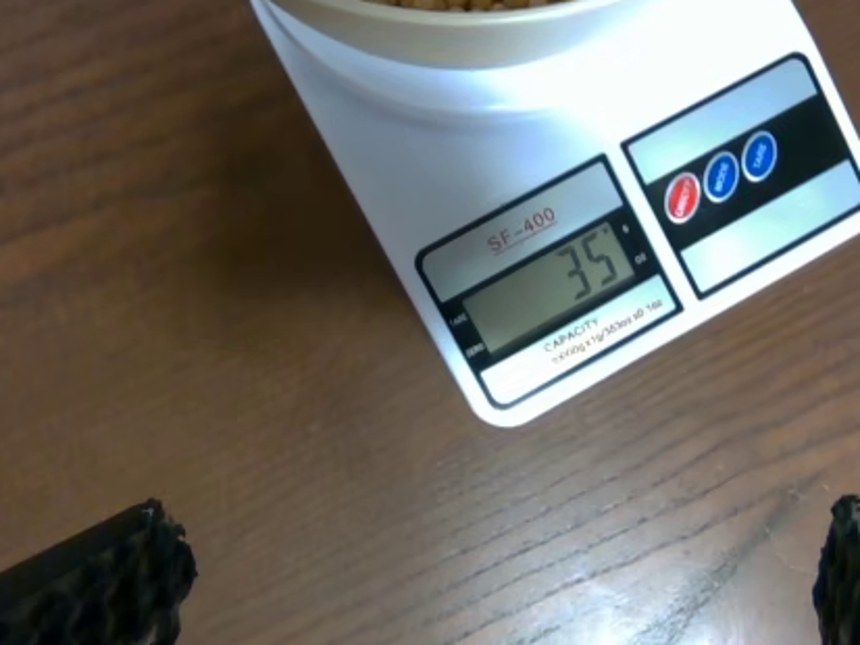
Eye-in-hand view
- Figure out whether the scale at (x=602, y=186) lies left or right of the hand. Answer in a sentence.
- To bring the tool in line with the scale at (x=602, y=186), nudge it right.
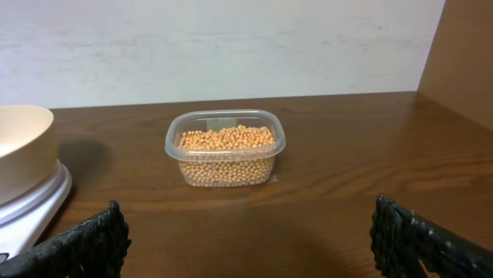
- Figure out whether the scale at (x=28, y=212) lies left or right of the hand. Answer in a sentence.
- To bring the tool in line with the scale at (x=28, y=212), nudge it left.
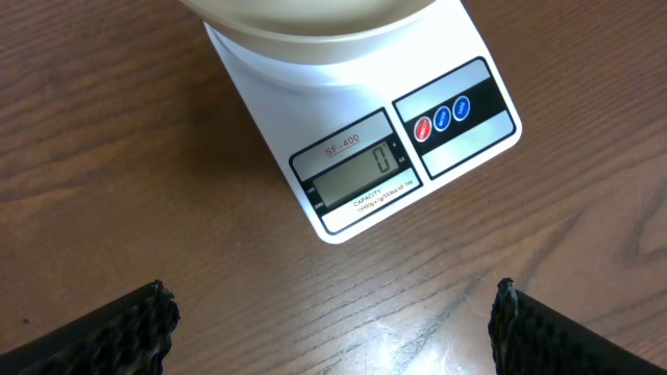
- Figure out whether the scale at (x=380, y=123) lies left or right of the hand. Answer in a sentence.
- To bring the tool in line with the scale at (x=380, y=123), nudge it right.
